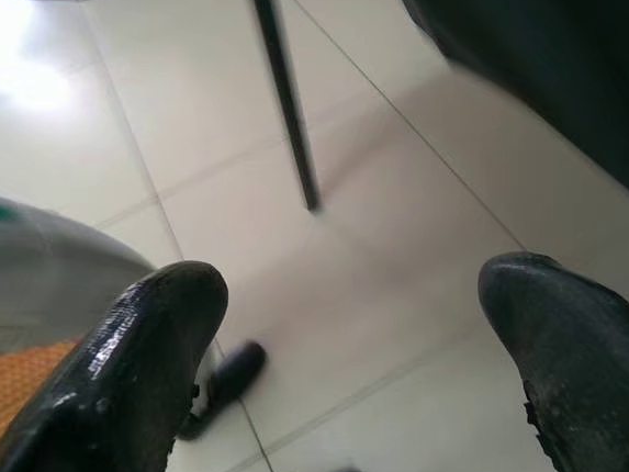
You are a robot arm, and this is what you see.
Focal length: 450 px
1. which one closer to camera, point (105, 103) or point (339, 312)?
Point (339, 312)
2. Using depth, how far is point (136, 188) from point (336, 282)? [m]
Approx. 0.458 m
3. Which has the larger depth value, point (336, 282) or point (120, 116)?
Point (120, 116)
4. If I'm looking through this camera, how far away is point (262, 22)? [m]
Approx. 0.490 m
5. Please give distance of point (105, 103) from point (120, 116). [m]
Approx. 0.073 m
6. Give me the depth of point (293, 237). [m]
Approx. 0.856 m
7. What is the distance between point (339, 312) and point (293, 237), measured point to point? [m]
Approx. 0.167 m
